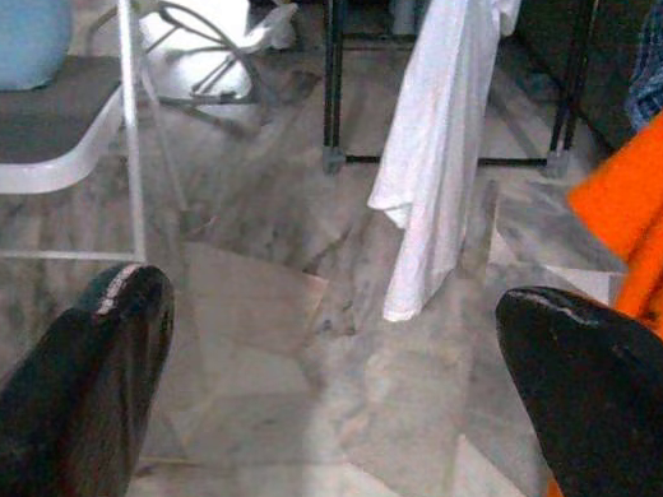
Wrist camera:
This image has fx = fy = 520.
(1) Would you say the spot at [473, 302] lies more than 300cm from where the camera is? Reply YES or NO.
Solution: NO.
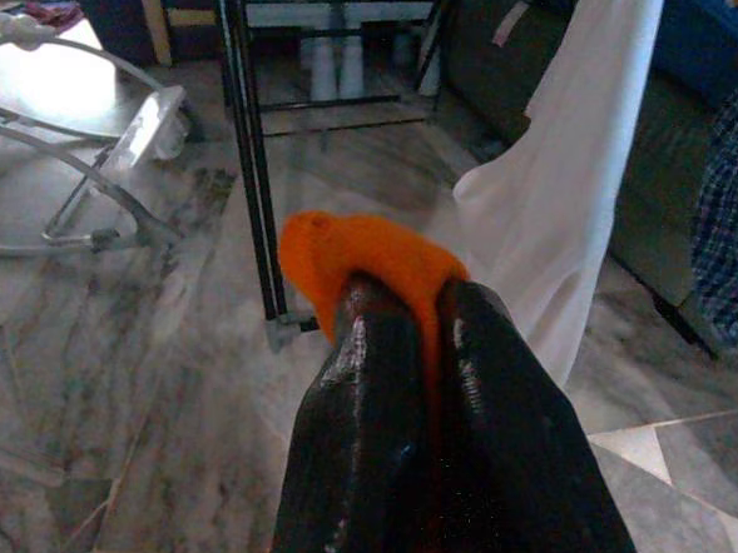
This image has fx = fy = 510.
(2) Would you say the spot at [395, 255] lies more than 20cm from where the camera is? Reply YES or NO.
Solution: NO.
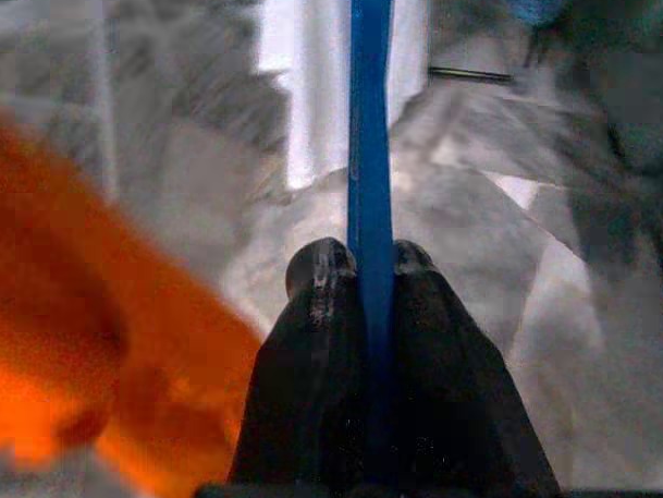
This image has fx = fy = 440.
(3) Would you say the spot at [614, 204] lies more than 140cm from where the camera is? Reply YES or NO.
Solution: NO.
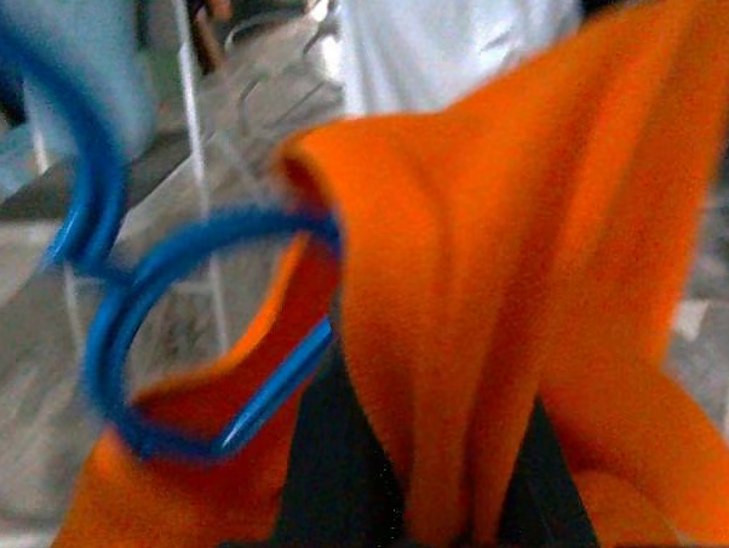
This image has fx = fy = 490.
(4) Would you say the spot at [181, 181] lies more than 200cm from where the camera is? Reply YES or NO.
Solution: NO.
